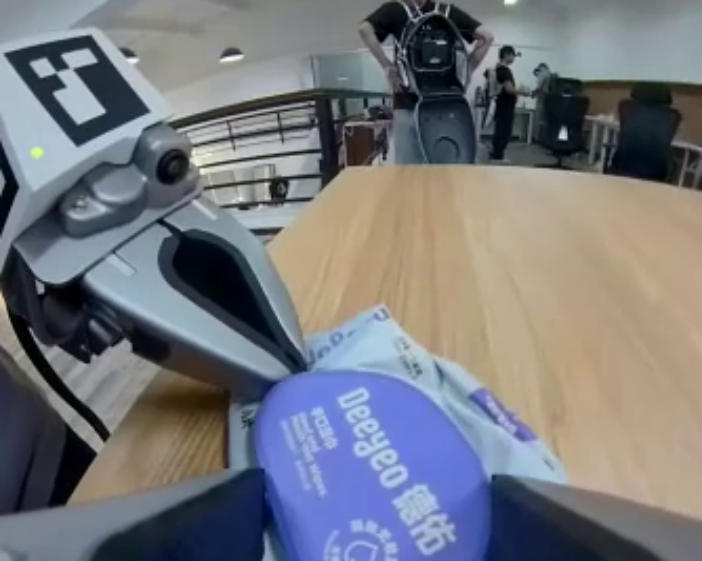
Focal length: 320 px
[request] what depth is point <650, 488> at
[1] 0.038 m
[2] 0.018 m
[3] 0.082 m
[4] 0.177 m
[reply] 3
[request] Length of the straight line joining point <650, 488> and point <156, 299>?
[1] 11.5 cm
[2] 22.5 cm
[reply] 2
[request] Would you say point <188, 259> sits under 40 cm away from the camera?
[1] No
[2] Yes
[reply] 2
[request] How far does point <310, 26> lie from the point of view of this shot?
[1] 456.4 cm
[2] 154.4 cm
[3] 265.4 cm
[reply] 1
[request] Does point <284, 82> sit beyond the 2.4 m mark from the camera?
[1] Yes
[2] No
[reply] 1
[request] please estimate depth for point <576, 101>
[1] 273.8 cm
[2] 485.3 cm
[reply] 1
